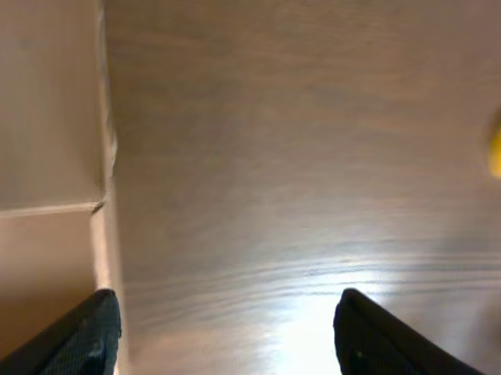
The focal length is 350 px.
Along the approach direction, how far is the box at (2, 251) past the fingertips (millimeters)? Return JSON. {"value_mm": 98}
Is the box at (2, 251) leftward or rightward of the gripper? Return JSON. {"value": "left"}
